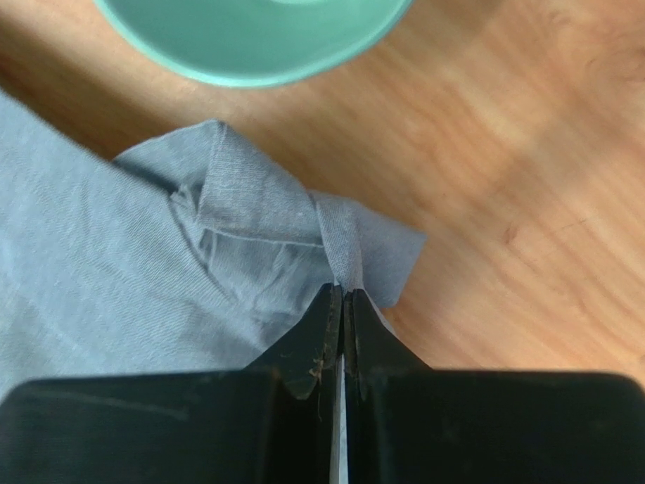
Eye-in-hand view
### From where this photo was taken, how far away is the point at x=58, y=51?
Approximately 0.196 metres.

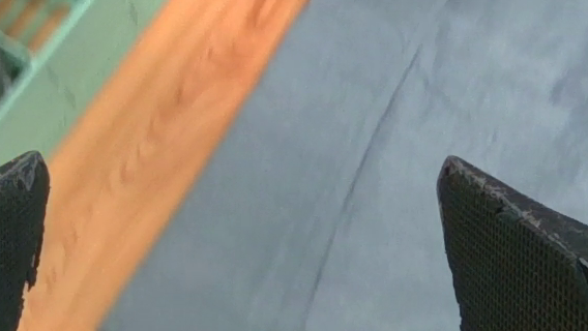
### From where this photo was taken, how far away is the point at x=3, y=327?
Approximately 0.124 metres.

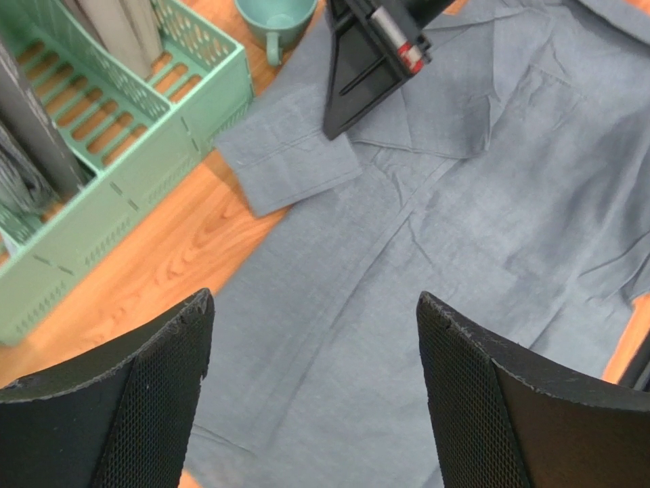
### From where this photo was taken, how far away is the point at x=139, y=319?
Approximately 0.397 metres.

